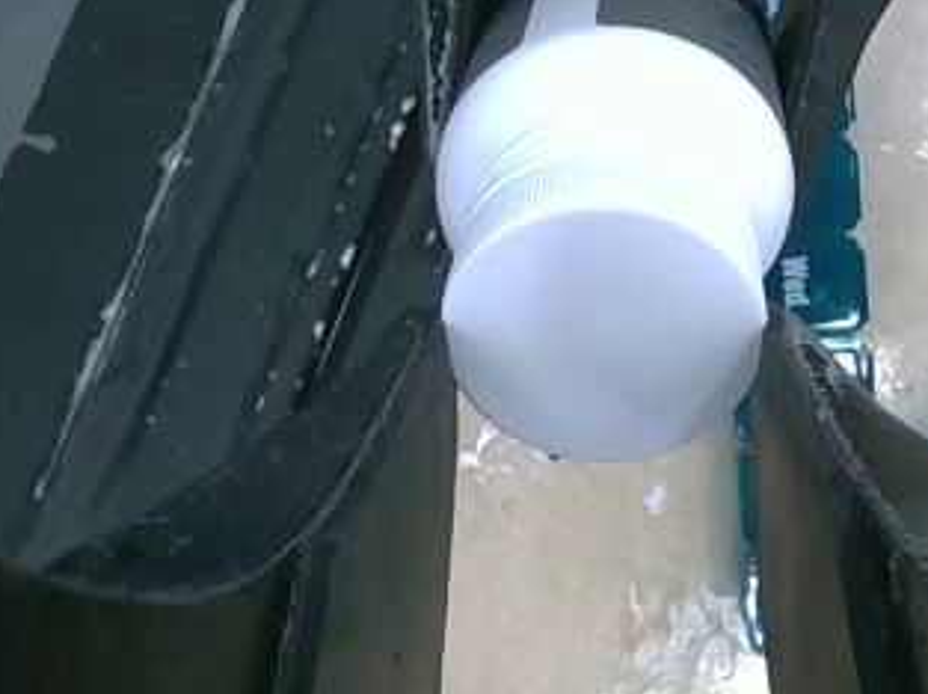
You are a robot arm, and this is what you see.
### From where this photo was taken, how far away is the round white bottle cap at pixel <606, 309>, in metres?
0.134 metres

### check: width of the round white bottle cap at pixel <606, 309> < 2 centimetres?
No

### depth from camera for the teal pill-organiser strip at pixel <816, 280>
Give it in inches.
12.9 inches

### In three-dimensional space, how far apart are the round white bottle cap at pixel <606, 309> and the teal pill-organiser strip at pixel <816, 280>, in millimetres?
203 millimetres

